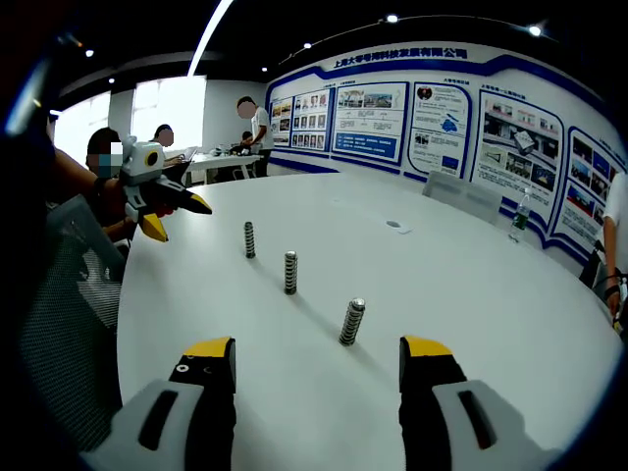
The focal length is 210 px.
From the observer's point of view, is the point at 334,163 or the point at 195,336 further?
the point at 334,163

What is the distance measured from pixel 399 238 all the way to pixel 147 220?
46.0 centimetres

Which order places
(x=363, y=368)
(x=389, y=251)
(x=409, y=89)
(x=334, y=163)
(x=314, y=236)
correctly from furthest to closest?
(x=334, y=163)
(x=409, y=89)
(x=314, y=236)
(x=389, y=251)
(x=363, y=368)

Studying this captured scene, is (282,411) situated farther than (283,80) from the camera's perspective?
No

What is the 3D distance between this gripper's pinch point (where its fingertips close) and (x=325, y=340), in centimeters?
8.2

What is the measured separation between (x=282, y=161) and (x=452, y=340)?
14.040 ft

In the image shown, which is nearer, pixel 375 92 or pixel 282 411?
pixel 282 411

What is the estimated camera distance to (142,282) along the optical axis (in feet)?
0.745

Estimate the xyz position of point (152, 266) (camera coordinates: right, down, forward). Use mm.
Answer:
(-276, 39, 264)

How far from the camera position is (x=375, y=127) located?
220.4cm

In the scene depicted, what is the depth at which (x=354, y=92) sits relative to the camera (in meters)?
2.237

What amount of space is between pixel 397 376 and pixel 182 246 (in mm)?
390

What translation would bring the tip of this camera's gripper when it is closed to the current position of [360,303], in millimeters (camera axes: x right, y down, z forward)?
(33, -10, 44)

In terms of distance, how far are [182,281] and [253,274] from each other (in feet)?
0.361

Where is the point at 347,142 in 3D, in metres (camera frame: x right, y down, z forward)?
(0.417, -1.385, 2.611)

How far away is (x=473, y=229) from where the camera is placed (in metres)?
0.584

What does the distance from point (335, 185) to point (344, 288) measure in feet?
2.210

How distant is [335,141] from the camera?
2.782 m

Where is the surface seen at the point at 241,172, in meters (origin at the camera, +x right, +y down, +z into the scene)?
(-0.915, -0.855, 2.286)

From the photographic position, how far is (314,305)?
0.242 metres

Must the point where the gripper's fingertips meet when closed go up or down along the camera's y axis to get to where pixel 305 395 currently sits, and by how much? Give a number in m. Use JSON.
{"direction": "down", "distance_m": 0.067}

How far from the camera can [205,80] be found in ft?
9.522

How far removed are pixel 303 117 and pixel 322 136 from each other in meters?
0.655

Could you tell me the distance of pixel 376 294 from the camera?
0.268 meters

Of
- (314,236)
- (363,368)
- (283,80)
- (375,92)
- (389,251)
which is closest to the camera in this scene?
(363,368)

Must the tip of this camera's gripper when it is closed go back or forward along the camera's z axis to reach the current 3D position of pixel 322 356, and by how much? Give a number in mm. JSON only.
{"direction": "forward", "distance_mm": 53}

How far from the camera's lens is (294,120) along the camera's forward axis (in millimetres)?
3349
